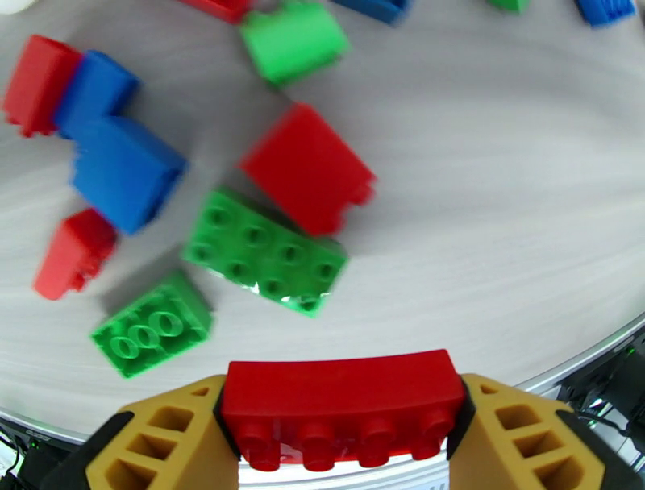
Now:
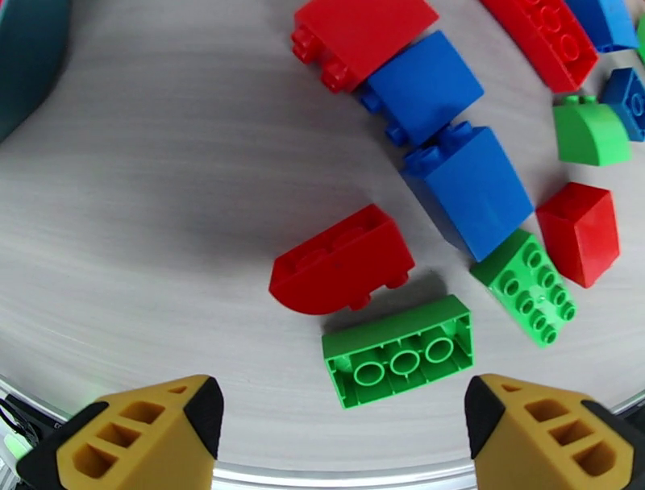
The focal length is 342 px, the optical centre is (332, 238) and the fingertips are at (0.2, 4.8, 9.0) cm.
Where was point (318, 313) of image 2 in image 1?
[57, 297]
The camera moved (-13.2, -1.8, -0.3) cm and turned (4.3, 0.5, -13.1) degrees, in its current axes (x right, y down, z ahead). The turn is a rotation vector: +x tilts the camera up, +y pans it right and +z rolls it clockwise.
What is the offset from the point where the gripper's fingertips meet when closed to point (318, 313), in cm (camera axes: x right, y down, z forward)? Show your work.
Same point in image 1: (57, 297)
Lens distortion: too large to triangulate
Depth by eye ≈ 11.5 cm
Right of the camera = (x − centre x) × depth / focal length = (318 − 332) × 11.5 / 342 = -0.5 cm
Down from the camera = (y − centre y) × depth / focal length = (313 − 238) × 11.5 / 342 = 2.5 cm
Offset = (right, down, depth) − fingertips = (-0.5, 2.5, 11.5) − (0.2, 4.8, 9.0) = (-0.7, -2.3, 2.5) cm
Would closing now pinch that exact spot? no
